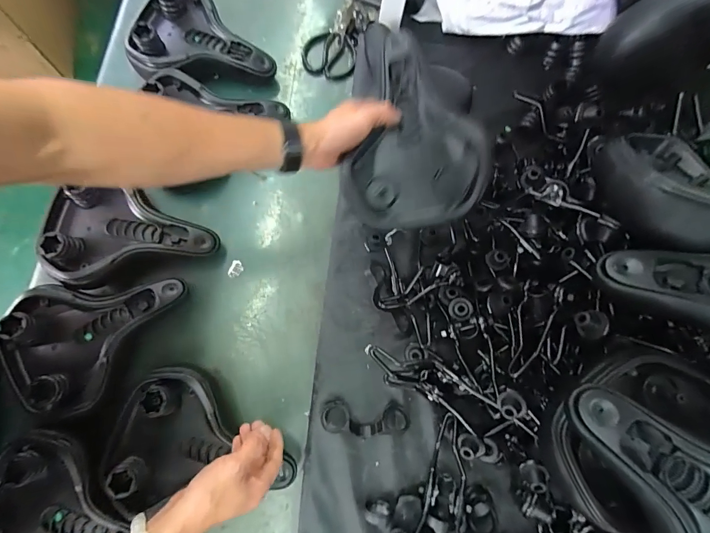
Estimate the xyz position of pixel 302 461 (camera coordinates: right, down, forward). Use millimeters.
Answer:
(-76, 285, 527)

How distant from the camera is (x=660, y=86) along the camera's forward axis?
519 millimetres

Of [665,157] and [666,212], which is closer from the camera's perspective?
[666,212]

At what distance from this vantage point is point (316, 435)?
530 mm

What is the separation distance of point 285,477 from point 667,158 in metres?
0.641

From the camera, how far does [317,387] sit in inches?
21.49

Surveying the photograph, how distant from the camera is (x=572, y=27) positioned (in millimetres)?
621

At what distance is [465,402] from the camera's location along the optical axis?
0.533 metres

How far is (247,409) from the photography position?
550 millimetres

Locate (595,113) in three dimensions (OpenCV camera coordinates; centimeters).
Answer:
(33.9, -21.6, 51.1)

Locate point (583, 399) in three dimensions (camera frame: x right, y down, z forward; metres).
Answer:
(0.197, 0.115, 0.316)

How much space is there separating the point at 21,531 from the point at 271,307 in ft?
1.335

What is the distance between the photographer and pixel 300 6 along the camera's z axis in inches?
28.96

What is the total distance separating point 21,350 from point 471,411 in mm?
645

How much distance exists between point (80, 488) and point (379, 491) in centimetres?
38.8

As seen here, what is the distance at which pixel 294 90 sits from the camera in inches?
26.59

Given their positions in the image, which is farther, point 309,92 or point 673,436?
point 309,92

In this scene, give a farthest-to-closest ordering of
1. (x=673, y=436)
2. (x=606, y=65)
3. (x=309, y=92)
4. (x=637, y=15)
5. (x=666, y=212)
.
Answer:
(x=309, y=92) → (x=606, y=65) → (x=637, y=15) → (x=666, y=212) → (x=673, y=436)

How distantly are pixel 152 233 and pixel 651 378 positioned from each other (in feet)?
2.186

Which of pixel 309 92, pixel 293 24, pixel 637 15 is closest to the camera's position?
pixel 637 15

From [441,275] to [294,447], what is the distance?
1.103 ft

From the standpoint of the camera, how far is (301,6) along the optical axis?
2.406 ft

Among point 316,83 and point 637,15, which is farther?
point 316,83
